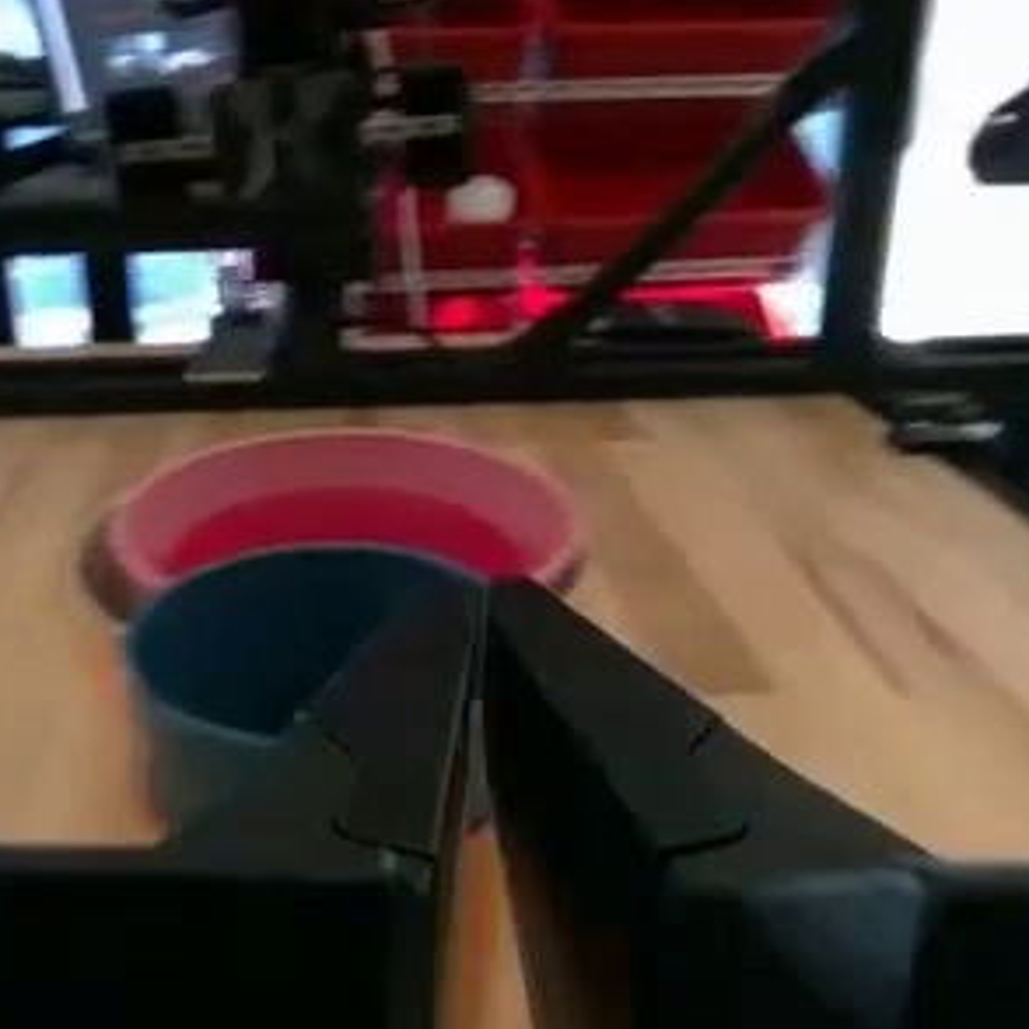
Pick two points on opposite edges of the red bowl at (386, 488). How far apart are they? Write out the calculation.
Actual size ≈ 15.2 cm
Edge pixels: (109, 522), (567, 504)
Size in pixels = √((567 - 109)² + (522 - 504)²) = 458 px
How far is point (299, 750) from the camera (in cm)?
7.1
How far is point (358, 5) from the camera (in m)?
0.60
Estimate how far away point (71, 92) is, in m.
1.15
